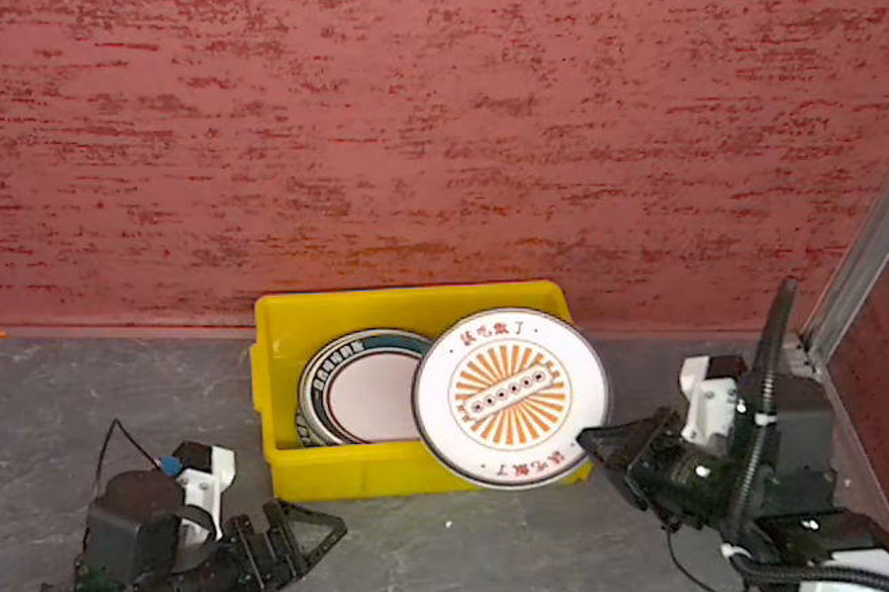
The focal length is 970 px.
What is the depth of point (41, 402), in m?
1.182
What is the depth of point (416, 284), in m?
1.215
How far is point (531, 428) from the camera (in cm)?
89.5
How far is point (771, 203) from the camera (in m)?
1.135
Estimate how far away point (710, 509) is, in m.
0.737
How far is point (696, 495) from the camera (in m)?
0.748
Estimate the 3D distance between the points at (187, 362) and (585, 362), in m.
0.523
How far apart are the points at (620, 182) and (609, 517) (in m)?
0.380
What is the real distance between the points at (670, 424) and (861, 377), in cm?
60.1
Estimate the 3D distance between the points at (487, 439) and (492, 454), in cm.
1.6
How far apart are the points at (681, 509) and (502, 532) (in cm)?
32.0
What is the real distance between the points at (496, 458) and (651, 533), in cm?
28.7
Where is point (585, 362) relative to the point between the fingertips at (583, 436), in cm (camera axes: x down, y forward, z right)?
-6.9, 3.2, 1.1
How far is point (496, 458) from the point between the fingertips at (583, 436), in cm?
7.9
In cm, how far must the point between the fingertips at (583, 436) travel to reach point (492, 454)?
8.1
